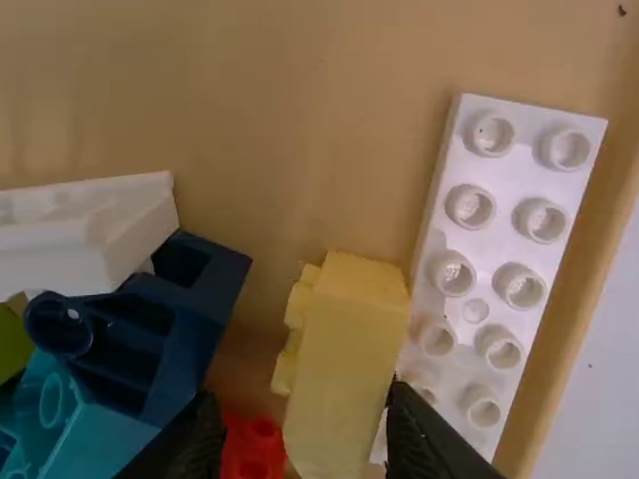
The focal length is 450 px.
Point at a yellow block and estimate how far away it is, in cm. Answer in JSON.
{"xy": [351, 353], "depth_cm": 9.1}
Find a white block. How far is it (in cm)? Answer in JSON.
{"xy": [499, 238], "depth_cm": 10.4}
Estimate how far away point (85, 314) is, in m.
0.08
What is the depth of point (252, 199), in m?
0.12
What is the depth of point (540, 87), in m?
0.10
